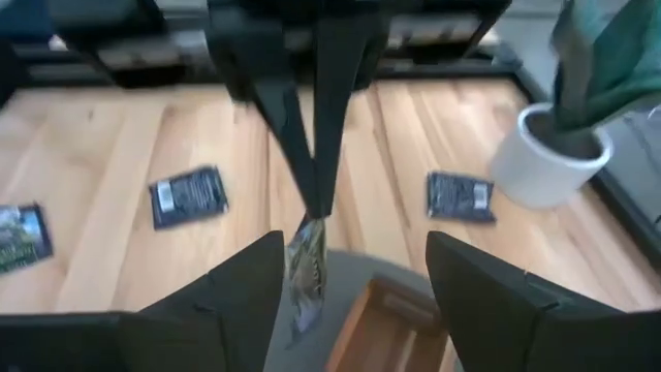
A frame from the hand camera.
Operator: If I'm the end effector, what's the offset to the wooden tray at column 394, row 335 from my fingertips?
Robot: Should be 0.043 meters right, 0.156 meters down and 0.121 meters forward.
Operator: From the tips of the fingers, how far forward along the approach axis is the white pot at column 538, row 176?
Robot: About 0.237 meters along the axis.
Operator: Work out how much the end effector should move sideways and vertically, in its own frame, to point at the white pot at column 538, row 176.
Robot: Aligning the claw with the white pot at column 538, row 176 in the end effector's frame takes 0.209 meters right and 0.055 meters down.
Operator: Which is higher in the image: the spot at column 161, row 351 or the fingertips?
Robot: In the image, the fingertips appear higher than the spot at column 161, row 351.
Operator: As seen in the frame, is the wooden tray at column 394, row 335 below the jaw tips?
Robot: Yes.
